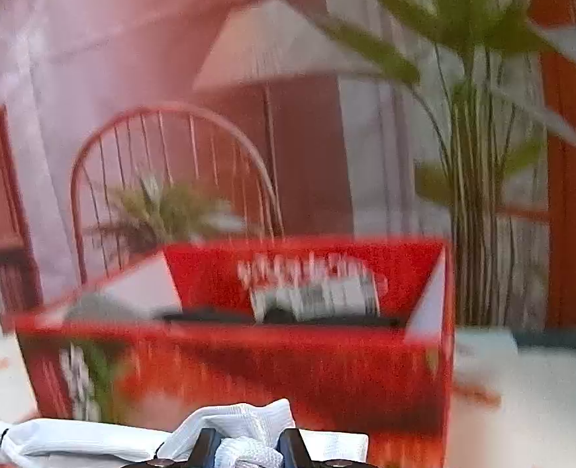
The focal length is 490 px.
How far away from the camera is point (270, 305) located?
1.681ft

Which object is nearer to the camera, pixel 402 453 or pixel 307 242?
pixel 402 453

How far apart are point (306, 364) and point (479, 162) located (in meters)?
0.490

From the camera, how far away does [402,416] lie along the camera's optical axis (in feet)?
0.815

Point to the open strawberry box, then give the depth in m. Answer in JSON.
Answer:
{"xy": [273, 365], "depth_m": 0.266}

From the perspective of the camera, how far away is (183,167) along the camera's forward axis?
0.799 metres

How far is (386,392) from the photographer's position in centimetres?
24.8

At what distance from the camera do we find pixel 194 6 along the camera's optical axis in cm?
72.6

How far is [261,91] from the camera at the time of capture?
2.381 feet

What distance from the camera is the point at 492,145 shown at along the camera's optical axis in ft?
2.072

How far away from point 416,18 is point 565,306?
0.450 m

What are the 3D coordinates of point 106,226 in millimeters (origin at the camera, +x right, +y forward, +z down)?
(-332, 879, -22)

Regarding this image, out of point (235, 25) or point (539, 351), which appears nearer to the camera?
point (539, 351)

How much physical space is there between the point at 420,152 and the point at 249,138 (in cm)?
25.5

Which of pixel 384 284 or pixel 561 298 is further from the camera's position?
pixel 561 298

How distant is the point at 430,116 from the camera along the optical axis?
2.152ft

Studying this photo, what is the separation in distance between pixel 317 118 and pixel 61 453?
0.618 meters

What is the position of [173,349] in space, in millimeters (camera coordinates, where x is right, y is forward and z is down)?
(-69, 286, 68)
